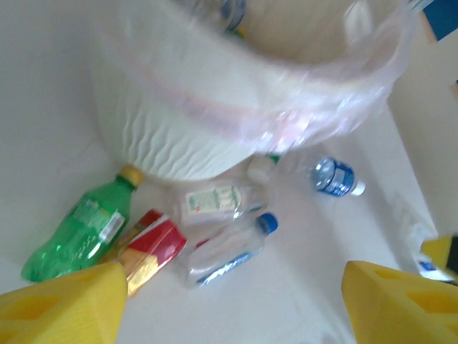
Q: Taking x as the pixel column, increasing rightward, which object would argmax over x return: the green bottle at (93, 225) or the blue cap at (268, 221)?
A: The blue cap
Q: If the robot's rightward approach in the camera view was meant to end in line with the blue cap at (268, 221), which error did it make, overshot or stopped short?
A: Stopped short
Q: If the green bottle at (93, 225) slides right in the image, does the sideways gap between it and the white printed label at (222, 200) get smaller?
A: Yes
